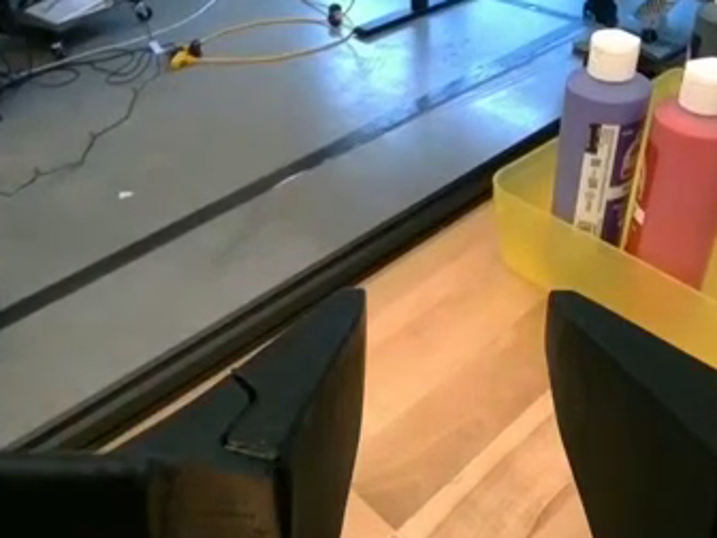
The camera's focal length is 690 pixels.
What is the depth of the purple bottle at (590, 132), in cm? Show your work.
Physical size ≈ 4.5 cm
Edges: (561, 128), (639, 141)
Apparent size = sqrt((639 - 561)^2 + (141 - 128)^2) = 79 px
Distance from the camera = focal length * physical size / apparent size = 690 * 4.5 / 79 = 39.3 cm
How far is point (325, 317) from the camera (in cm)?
9.3
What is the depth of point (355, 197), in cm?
202.9
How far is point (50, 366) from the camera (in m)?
1.533
